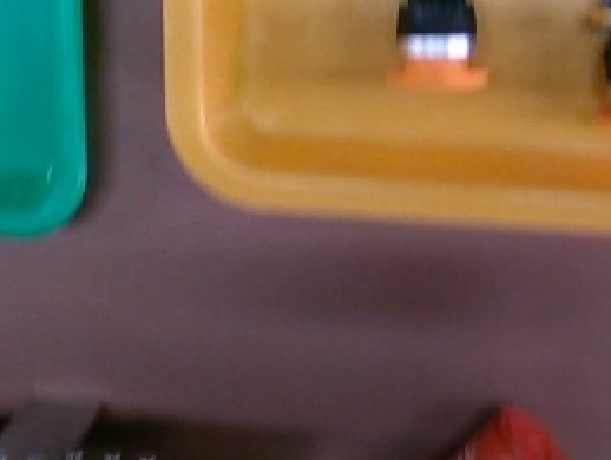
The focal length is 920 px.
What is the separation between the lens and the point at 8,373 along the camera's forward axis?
42.3cm

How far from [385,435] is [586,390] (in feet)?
0.30

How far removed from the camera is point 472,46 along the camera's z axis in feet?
1.08

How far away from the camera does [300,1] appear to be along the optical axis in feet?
1.17

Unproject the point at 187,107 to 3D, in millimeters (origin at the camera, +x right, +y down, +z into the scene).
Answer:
(-44, -46, 350)

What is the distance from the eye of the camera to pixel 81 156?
37.1 cm

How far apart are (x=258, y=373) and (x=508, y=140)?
0.15 meters

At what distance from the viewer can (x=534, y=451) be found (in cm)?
37.7

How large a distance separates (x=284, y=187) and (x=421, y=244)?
65 mm

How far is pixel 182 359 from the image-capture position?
40.9 centimetres

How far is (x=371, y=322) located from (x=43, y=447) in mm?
146

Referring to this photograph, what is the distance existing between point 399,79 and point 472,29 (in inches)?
1.26

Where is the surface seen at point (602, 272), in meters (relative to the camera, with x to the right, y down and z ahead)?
(0.124, 0.018, 0.371)

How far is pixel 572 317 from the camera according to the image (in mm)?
379

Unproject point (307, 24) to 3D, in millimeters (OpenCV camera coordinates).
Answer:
(1, -80, 360)

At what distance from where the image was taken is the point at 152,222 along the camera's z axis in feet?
1.29

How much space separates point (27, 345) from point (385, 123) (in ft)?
0.62

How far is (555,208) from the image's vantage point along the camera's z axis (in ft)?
1.13
